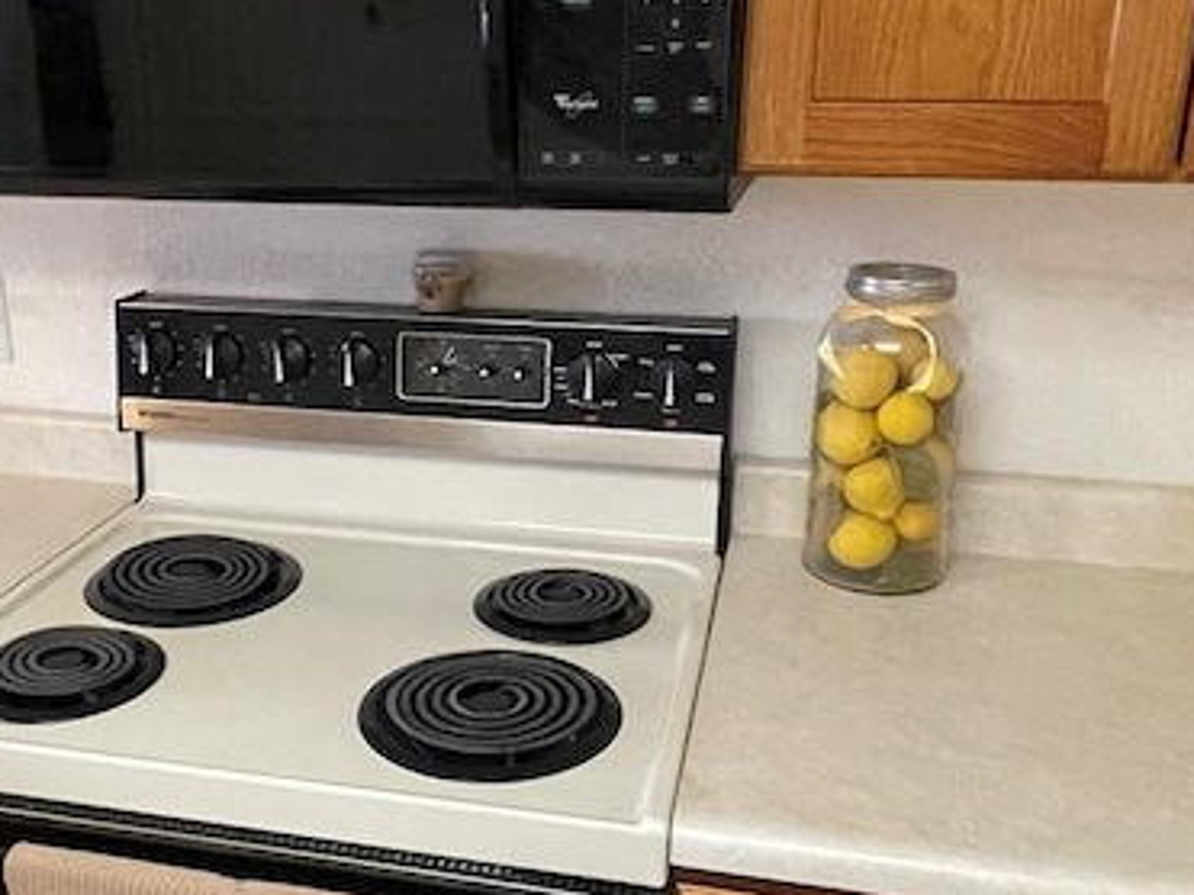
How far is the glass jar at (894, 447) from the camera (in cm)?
131.2
